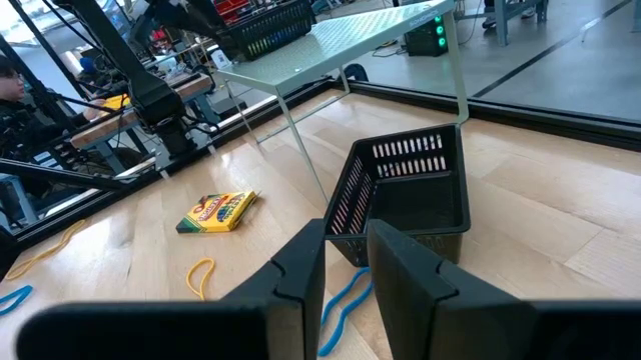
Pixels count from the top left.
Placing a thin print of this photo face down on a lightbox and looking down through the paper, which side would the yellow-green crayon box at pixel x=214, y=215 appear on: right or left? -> right
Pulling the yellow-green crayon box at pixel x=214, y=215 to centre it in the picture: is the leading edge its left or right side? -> right
